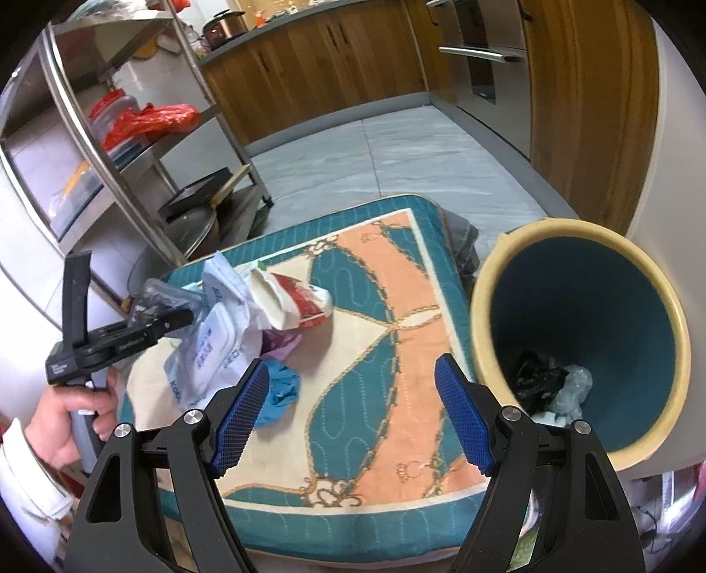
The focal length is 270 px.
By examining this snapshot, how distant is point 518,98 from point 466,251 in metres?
0.493

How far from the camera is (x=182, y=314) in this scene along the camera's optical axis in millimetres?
247

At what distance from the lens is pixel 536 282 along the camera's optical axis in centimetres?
27.2

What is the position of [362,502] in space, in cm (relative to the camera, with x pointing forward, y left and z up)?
(16.4, -0.6, -16.3)

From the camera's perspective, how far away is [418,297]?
268mm

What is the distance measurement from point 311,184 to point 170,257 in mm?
692

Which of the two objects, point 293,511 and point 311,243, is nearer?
point 293,511

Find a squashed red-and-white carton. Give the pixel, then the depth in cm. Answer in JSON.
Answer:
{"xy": [296, 300], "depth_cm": 25.3}

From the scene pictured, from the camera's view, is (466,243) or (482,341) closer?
(482,341)

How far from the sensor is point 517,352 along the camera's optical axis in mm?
347

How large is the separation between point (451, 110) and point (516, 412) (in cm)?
138.0

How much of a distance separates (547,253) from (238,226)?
75.7 cm

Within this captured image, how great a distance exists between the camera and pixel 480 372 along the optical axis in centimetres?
17.7

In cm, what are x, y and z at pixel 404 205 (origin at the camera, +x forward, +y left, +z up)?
(35.8, -7.0, 11.9)

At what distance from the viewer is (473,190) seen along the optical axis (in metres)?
0.712

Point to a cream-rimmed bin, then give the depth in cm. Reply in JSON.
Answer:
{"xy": [486, 309], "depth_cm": 20.4}

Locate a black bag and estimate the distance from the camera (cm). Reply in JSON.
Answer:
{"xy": [543, 379], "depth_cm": 29.2}

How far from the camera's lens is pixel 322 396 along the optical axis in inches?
9.29

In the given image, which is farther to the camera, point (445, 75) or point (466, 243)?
point (445, 75)

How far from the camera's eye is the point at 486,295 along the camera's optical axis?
8.32 inches

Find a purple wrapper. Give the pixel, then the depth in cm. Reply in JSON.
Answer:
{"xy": [283, 342], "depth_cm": 25.4}
